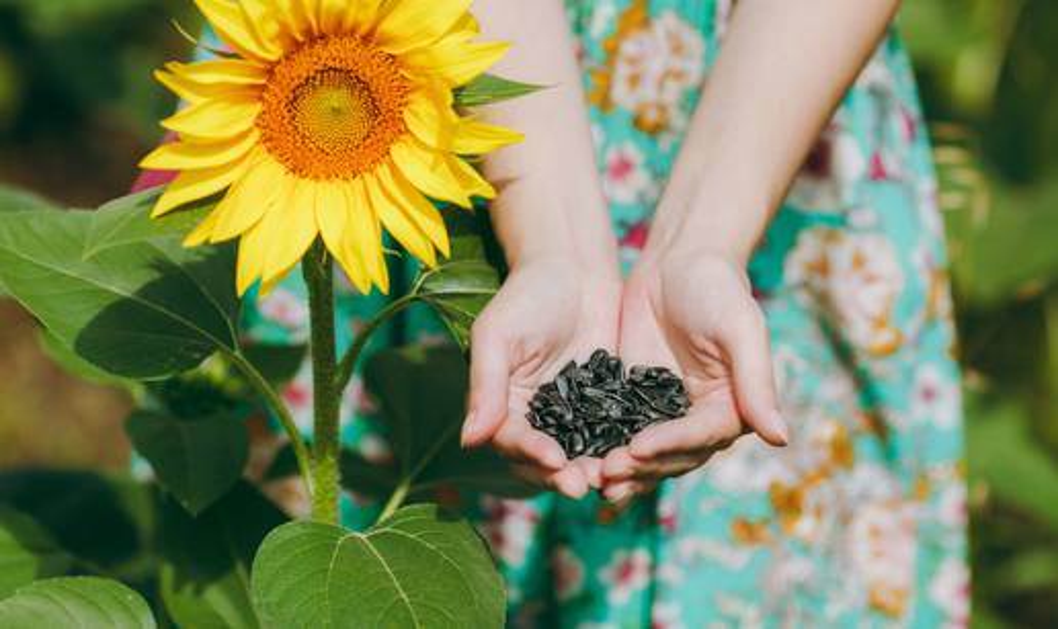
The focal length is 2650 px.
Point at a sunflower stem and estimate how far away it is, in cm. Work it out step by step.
Position in the image: (322, 386)
Endpoints: (318, 242), (327, 523)
Apparent size = sqrt((327 - 318)**2 + (523 - 242)**2) = 281 px
Actual size ~ 14.0 cm
Depth = focal length * actual size / apparent size = 2650 * 14.0 / 281 = 132.0 cm
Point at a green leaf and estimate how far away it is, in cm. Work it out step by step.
Position in the image: (433, 421)
Endpoints: (386, 351), (489, 492)
Apparent size = sqrt((489 - 386)**2 + (492 - 351)**2) = 175 px
Actual size ~ 9.7 cm
Depth = focal length * actual size / apparent size = 2650 * 9.7 / 175 = 146.9 cm
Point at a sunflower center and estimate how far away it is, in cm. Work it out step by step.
Position in the image: (333, 109)
Endpoints: (269, 150), (398, 66)
Apparent size = sqrt((398 - 269)**2 + (150 - 66)**2) = 154 px
Actual size ~ 7.4 cm
Depth = focal length * actual size / apparent size = 2650 * 7.4 / 154 = 127.3 cm
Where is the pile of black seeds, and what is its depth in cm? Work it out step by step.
Position in the image: (605, 404)
Endpoints: (527, 416), (685, 390)
Apparent size = sqrt((685 - 527)**2 + (416 - 390)**2) = 160 px
Actual size ~ 8.6 cm
Depth = focal length * actual size / apparent size = 2650 * 8.6 / 160 = 142.4 cm
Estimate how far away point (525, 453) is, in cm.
133.4
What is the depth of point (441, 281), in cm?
134.2
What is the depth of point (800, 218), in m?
1.661
